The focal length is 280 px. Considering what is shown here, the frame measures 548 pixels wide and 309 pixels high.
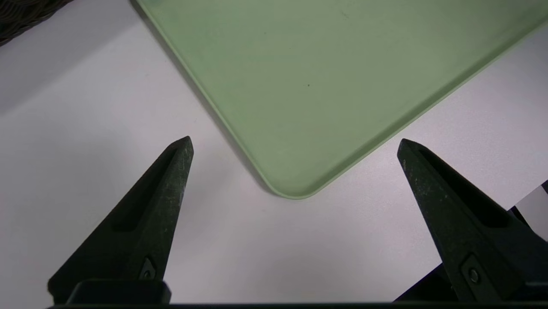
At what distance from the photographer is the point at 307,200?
27.0cm

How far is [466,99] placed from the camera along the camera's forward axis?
285 mm

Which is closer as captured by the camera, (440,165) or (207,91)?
(440,165)

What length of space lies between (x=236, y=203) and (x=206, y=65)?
0.437 feet

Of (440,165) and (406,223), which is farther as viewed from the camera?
(406,223)

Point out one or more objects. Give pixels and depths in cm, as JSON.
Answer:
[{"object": "green tray", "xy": [325, 77], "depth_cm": 27.1}]

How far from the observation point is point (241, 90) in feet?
0.864

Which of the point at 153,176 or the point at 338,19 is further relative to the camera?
the point at 338,19

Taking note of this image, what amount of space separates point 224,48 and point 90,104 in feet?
0.441

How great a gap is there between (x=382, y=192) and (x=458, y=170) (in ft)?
0.285

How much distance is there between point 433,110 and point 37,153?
383mm

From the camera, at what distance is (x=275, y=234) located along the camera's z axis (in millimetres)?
267

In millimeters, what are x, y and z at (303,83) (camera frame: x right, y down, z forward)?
(29, -71, 269)

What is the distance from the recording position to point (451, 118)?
0.284m

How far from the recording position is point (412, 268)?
280 millimetres

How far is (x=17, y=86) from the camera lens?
24.6 cm

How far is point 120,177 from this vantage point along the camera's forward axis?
10.01 inches

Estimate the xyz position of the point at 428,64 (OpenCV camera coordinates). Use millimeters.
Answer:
(159, -94, 280)
